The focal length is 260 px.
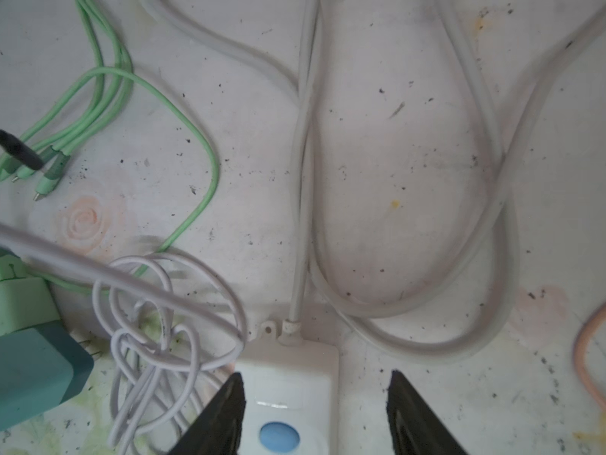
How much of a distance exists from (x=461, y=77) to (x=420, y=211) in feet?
0.24

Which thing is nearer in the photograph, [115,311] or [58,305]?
[115,311]

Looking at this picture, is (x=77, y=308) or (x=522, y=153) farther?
(x=77, y=308)

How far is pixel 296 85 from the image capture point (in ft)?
0.53

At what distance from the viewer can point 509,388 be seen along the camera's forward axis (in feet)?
0.41

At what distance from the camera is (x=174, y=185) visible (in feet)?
0.57

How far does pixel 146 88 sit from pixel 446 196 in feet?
0.67

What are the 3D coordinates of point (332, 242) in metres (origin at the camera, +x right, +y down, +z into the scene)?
(0.018, 0.009, 0.149)

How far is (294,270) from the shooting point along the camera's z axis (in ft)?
0.50

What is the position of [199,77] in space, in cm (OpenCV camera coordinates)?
(-6.7, -9.1, 17.6)

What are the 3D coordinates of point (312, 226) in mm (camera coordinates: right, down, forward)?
(6, 0, 153)

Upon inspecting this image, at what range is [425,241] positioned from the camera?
13.8 centimetres

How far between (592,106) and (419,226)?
10.1cm

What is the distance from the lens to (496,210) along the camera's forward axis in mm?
124

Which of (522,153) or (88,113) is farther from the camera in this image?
(88,113)

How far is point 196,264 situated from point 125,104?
4.61 inches

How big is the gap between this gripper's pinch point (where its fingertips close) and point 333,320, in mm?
56

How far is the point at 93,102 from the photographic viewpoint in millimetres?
189

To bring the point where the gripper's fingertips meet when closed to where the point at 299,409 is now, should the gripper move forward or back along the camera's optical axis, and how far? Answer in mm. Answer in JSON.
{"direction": "forward", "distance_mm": 26}

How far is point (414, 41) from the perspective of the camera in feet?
0.48

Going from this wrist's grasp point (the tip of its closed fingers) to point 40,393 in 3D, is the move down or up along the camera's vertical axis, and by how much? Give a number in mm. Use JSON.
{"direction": "down", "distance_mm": 29}

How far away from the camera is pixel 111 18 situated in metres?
0.19

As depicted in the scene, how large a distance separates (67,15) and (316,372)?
286 millimetres

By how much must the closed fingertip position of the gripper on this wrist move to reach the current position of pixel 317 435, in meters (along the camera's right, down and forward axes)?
(0.003, 0.037, 0.024)

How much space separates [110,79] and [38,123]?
56 millimetres
